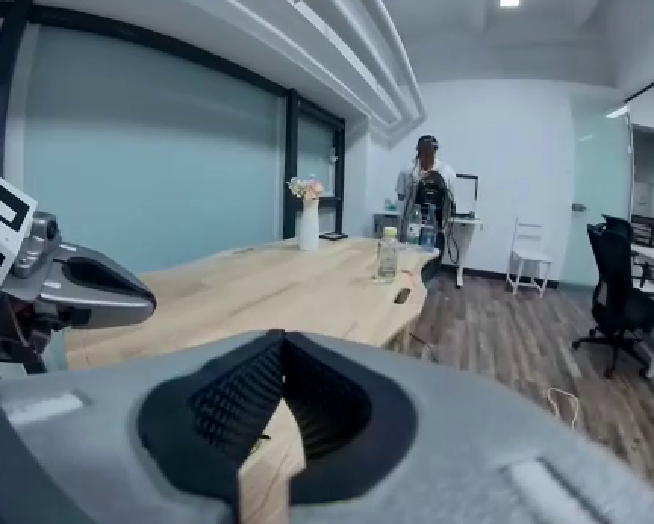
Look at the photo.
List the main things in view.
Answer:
A gripper, a wooden table, bottles, a vase of flowers, a person, a white chair and black office chairs.
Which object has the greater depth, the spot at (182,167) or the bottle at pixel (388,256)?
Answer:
spot at (182,167)
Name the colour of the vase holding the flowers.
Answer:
White.
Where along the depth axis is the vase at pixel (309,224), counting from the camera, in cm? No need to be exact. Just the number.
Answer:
106
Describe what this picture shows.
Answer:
A gripper is held near a wooden table in an office-like room, where a person with long hair stands facing away in the background.
